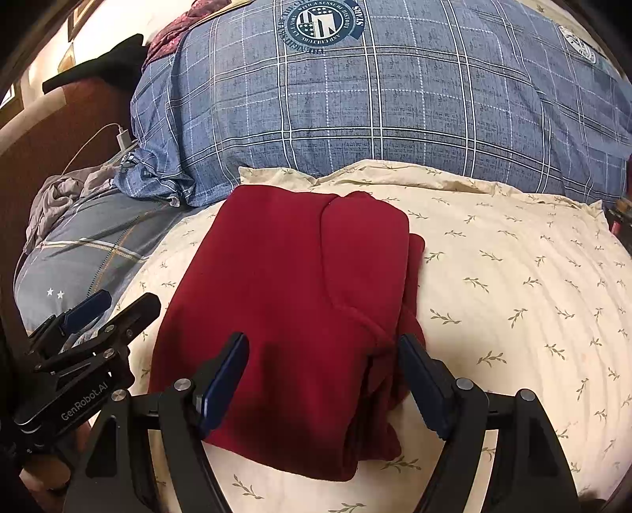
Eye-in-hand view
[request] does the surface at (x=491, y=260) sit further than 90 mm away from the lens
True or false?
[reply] True.
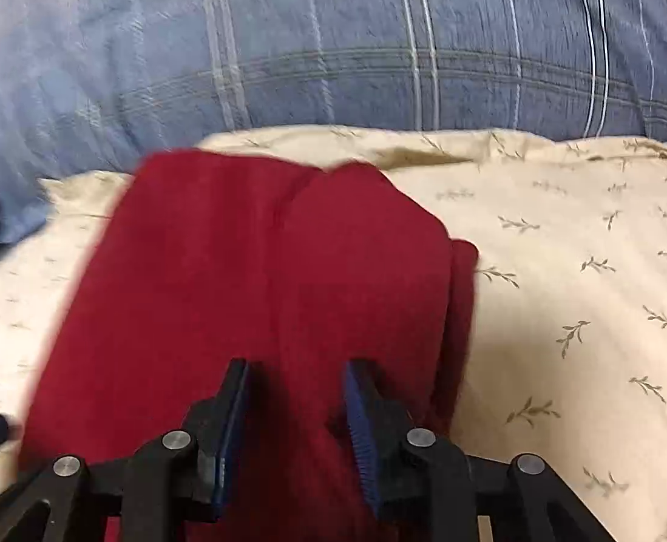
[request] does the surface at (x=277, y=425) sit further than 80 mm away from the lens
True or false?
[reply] True.
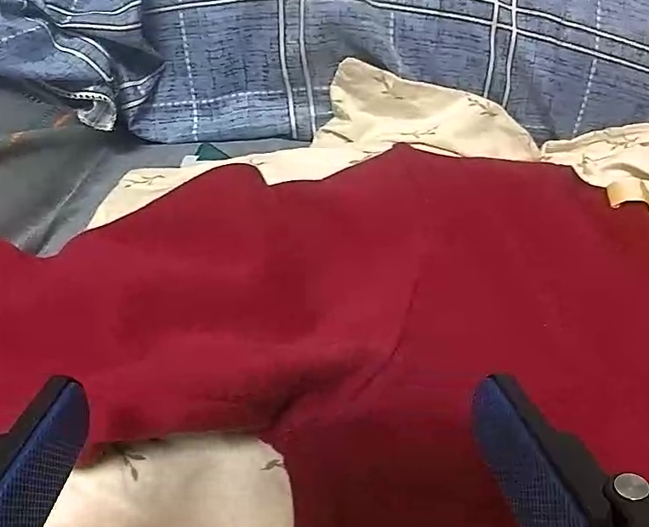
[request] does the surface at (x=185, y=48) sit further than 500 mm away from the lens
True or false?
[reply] False.
